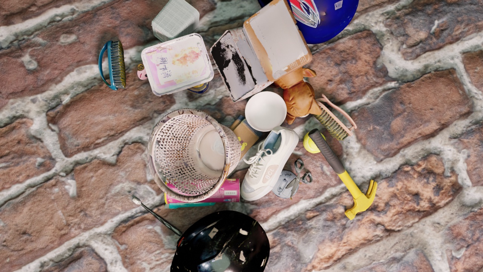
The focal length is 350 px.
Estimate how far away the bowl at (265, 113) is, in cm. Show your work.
Edges: (244, 111), (286, 111)
True span across the line of sight ≈ 12.2 cm
Span in pixels = 286 - 244 = 42 px
Distance from the camera = focal length · true span / span in pixels = 350 · 12.2 / 42 = 101.7 cm
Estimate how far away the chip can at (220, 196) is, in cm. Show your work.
Edges: (165, 193), (239, 191)
True span across the line of sight ≈ 21.5 cm
Span in pixels = √((239 - 165)² + (193 - 191)²) = 74 px
Distance from the camera = focal length · true span / span in pixels = 350 · 21.5 / 74 = 101.7 cm
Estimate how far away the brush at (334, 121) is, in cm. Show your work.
Edges: (315, 99), (352, 135)
True span across the line of sight ≈ 15.0 cm
Span in pixels = √((352 - 315)² + (135 - 99)²) = 52 px
Distance from the camera = focal length · true span / span in pixels = 350 · 15.0 / 52 = 101.0 cm
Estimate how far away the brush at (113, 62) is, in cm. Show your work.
Edges: (109, 40), (114, 90)
True span across the line of sight ≈ 14.3 cm
Span in pixels = √((114 - 109)² + (90 - 40)²) = 50 px
Distance from the camera = focal length · true span / span in pixels = 350 · 14.3 / 50 = 100.1 cm
